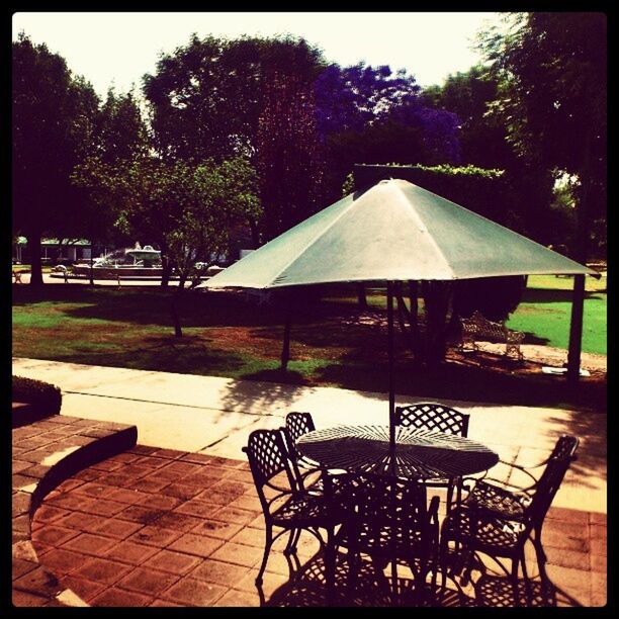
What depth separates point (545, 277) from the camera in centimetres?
4997

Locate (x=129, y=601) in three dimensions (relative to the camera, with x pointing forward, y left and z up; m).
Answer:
(4.13, 1.19, -1.94)

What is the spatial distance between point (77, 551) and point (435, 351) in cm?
990

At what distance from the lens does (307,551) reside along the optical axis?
16.1ft

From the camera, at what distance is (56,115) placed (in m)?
31.9

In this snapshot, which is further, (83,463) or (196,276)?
(196,276)

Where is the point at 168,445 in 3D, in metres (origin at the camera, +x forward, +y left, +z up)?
(7.43, 1.68, -1.62)

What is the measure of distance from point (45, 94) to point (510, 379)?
28.8 m

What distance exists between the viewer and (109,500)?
5816mm

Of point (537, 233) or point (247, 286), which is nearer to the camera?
point (247, 286)

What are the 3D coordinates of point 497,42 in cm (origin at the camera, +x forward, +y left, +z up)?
(1260, -380, 540)

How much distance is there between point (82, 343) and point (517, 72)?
11.9 m

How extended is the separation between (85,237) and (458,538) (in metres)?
39.7

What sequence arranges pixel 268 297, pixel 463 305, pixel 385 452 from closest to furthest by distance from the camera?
pixel 385 452, pixel 463 305, pixel 268 297

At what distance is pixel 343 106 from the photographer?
121ft

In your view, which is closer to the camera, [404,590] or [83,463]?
[404,590]

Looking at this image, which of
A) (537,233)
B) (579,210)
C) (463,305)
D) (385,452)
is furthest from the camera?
(537,233)

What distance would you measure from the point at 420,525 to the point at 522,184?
41.2 meters

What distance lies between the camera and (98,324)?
19906 millimetres

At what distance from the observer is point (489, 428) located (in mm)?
8344

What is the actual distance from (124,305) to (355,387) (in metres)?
17.0

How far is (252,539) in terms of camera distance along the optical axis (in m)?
5.09

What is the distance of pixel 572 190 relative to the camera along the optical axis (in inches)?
612
